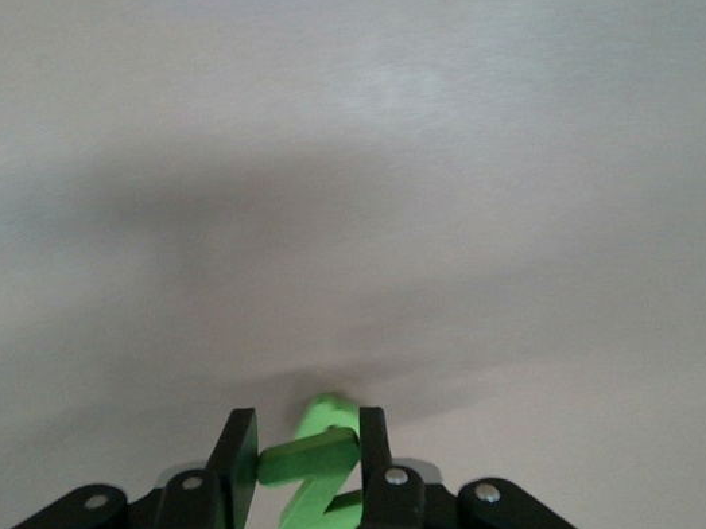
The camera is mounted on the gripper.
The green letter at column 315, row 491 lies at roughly 148mm from the camera.
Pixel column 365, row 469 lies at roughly 126mm from the camera.
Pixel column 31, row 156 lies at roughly 176mm from the camera.
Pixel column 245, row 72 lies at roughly 175mm from the camera.
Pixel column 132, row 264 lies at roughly 188mm from the camera.
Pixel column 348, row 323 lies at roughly 200mm from the camera.
